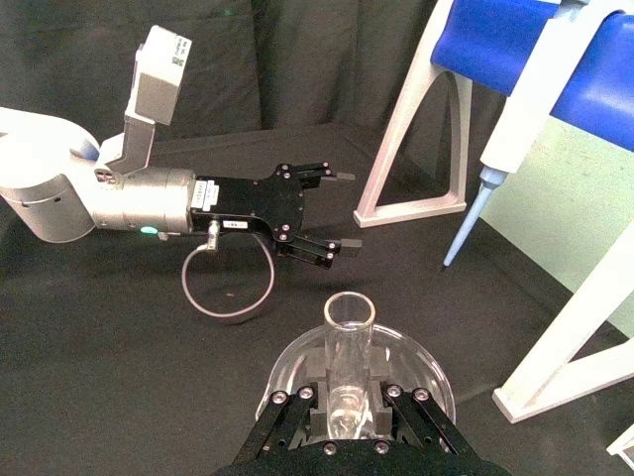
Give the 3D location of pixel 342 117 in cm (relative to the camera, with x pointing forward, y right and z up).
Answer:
(79.7, 5.3, 24.8)

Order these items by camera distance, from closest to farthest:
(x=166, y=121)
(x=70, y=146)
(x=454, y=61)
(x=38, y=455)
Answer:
(x=166, y=121), (x=38, y=455), (x=70, y=146), (x=454, y=61)

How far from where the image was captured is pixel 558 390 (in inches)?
12.79

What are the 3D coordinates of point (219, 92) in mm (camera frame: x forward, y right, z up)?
(683, -170, 256)

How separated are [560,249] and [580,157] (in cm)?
18.9

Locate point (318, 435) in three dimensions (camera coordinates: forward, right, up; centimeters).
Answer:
(14.7, 0.1, -7.5)

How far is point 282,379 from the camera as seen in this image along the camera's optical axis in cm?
18.9

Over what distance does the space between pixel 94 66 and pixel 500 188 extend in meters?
0.83

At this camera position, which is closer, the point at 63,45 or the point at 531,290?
the point at 531,290

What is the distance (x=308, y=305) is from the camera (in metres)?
0.41

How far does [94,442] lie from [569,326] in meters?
0.35

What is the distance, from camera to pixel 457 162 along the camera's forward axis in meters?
0.52

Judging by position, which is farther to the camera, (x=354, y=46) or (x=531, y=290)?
(x=354, y=46)

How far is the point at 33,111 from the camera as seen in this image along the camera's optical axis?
0.61m

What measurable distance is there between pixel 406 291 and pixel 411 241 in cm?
9.1

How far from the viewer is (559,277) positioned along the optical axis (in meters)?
0.79

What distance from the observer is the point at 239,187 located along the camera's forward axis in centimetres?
34.9

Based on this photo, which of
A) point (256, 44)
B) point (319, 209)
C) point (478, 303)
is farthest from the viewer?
point (256, 44)

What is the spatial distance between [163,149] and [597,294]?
65.8 centimetres

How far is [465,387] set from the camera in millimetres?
342

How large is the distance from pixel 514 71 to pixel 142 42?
1.783 ft

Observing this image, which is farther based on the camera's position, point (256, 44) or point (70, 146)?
point (256, 44)

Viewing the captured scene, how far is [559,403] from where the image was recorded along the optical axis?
32.1 centimetres
